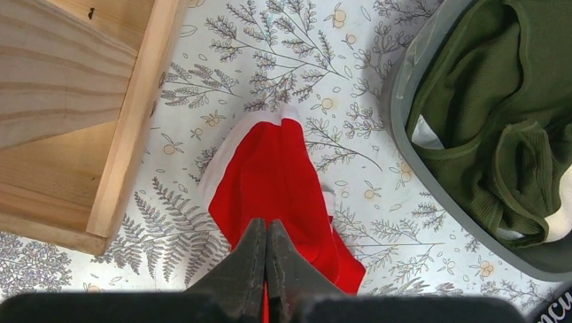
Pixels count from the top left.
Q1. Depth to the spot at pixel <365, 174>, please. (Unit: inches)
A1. 14 inches

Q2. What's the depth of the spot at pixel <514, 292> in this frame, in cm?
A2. 40 centimetres

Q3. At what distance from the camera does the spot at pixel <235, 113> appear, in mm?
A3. 312 millimetres

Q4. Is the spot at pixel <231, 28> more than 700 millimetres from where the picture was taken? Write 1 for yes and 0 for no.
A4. 0

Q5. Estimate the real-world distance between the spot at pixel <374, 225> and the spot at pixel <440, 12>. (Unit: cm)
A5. 18 centimetres

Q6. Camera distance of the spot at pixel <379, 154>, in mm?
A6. 342 millimetres

